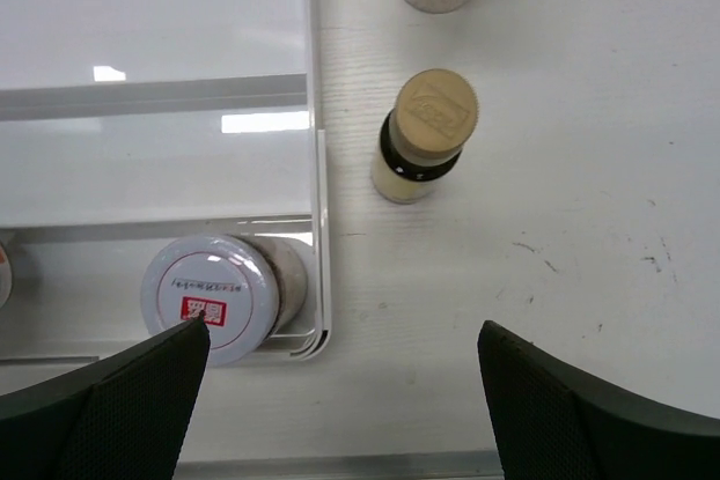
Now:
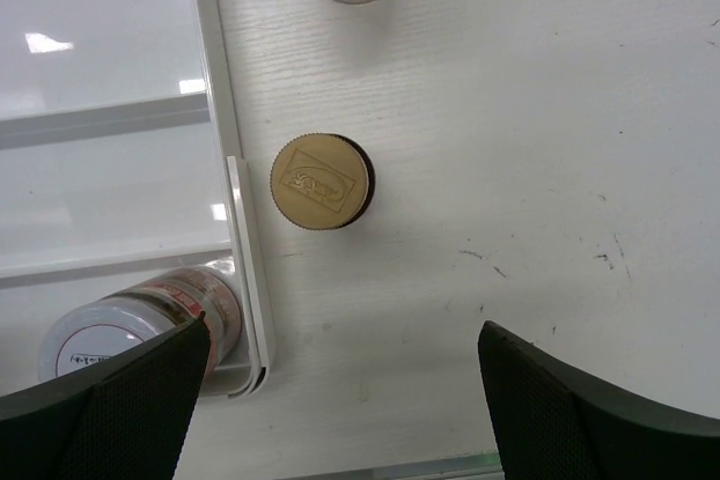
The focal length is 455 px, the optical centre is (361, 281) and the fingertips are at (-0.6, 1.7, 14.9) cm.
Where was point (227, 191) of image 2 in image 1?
[314, 159]
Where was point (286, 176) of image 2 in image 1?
[411, 103]
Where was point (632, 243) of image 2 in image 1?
[679, 248]
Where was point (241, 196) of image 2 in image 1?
[325, 166]
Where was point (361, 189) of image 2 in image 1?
[471, 122]
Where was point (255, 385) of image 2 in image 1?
[316, 346]
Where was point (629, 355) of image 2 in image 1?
[673, 358]
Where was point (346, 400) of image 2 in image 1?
[395, 381]
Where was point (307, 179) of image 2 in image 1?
[428, 106]
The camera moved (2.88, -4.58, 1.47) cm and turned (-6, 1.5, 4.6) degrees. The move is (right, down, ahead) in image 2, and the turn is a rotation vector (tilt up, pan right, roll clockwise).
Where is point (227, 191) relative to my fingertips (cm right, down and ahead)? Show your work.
Match in image 1: (314, 159)
Lens distortion: small
Without the rotation = (314, 159) rotated by (6, -1.5, -4.6) degrees = (288, 111)
Disparity in y = 111 − 191 = -80 px
Pixels from centre = 111 − 281 = -170 px
Depth = (focal length × move down − pixels from centre × move ahead) / disparity = (455 × (-4.58) − (-170) × 1.47) / (-80) = (-2083.9 − (-249.9)) / (-80) = -1834 / (-80) = 22.9 cm
Right of the camera = (x − centre x) × depth / focal length = (227 − 361) × 22.9 / 455 = -6.7 cm
Down from the camera = (y − centre y) × depth / focal length = (191 − 281) × 22.9 / 455 = -4.5 cm
From the fingertips = (right, down, depth) − fingertips = (-6.7, -4.5, 22.9) − (-0.6, 1.7, 14.9) = (-6.1, -6.2, 8.0) cm
If I closed now, would that point be between the fingertips? no
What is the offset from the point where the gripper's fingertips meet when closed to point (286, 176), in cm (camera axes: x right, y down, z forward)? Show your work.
Match in image 1: (411, 103)
Lens distortion: small
Without the rotation = (411, 103) rotated by (6, -1.5, -4.6) degrees = (384, 43)
Disparity in y = 43 − 176 = -133 px
Pixels from centre = 43 − 281 = -238 px
Depth = (focal length × move down − pixels from centre × move ahead) / disparity = (455 × (-4.58) − (-238) × 1.47) / (-133) = (-2083.9 − (-349.86)) / (-133) = -1734.04 / (-133) = 13.0 cm
Right of the camera = (x − centre x) × depth / focal length = (286 − 361) × 13.0 / 455 = -2.1 cm
Down from the camera = (y − centre y) × depth / focal length = (176 − 281) × 13.0 / 455 = -3.0 cm
From the fingertips = (right, down, depth) − fingertips = (-2.1, -3.0, 13.0) − (-0.6, 1.7, 14.9) = (-1.5, -4.7, -1.9) cm
If I closed now, would that point be between the fingertips? no
